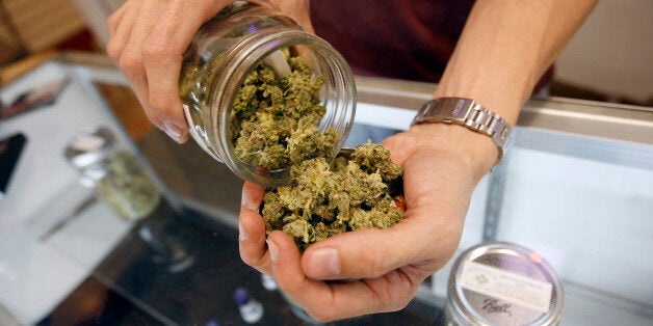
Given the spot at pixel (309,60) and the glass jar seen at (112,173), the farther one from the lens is the glass jar seen at (112,173).
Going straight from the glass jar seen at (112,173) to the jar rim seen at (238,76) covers 12.7 inches.
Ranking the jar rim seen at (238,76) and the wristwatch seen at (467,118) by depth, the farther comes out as the wristwatch.
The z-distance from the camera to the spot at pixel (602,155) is 14.8 inches.
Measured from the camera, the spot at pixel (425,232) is 11.2 inches away.
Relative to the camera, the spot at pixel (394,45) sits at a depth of 20.2 inches.
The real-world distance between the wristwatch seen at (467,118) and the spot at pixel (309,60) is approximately 4.8 inches.
